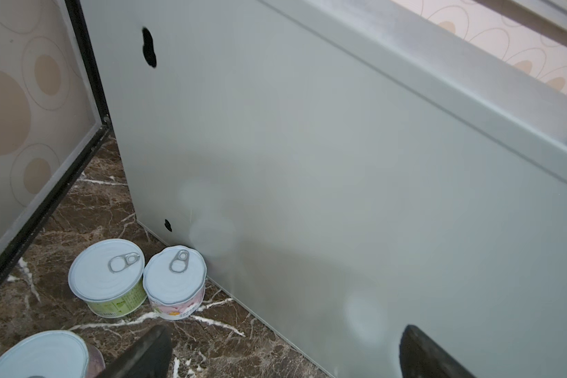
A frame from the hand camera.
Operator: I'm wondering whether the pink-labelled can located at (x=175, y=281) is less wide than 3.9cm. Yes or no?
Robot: No
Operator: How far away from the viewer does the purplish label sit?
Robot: ~24.6cm
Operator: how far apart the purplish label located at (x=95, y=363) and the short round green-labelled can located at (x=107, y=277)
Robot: ~8.4cm
